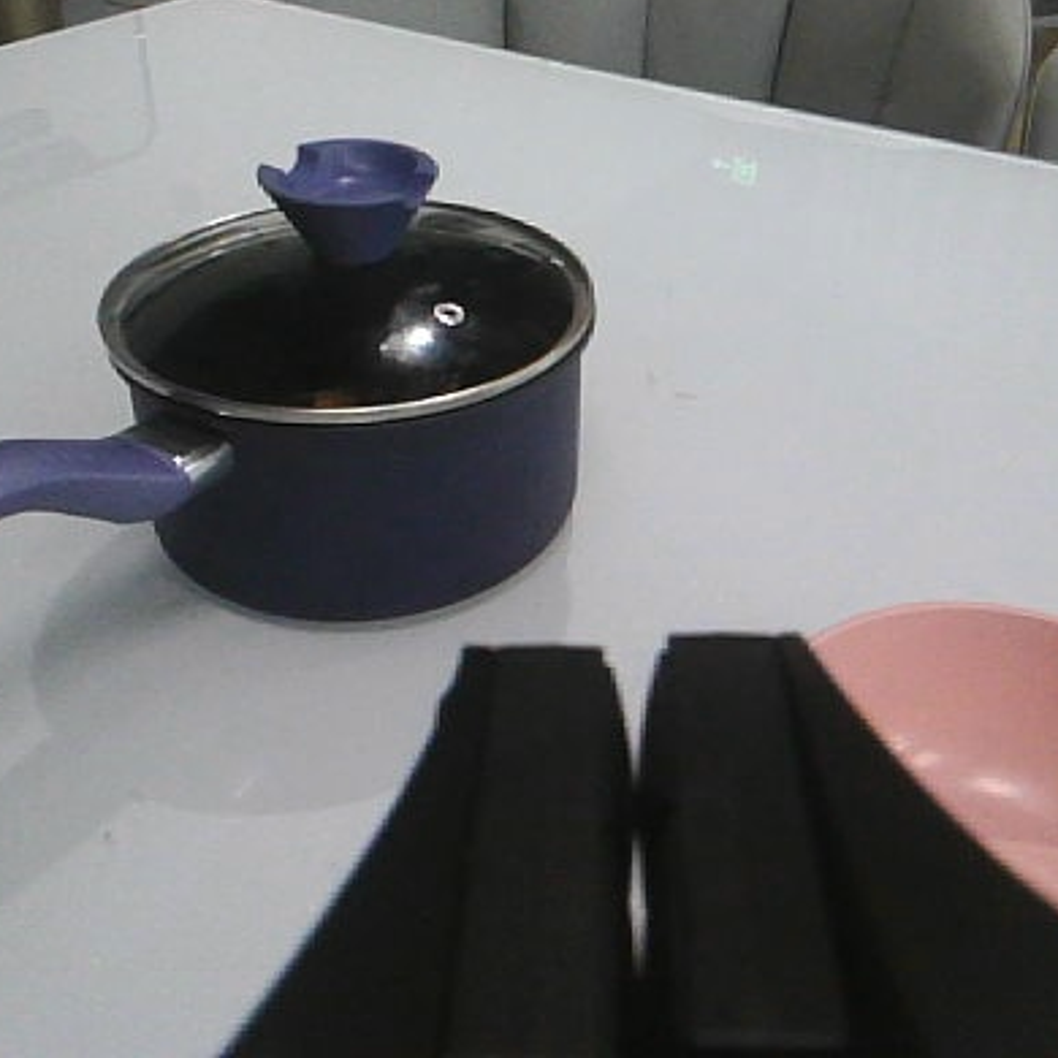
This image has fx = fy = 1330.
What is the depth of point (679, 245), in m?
0.746
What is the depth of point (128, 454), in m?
0.399
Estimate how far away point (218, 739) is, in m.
0.412
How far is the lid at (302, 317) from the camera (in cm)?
45.5
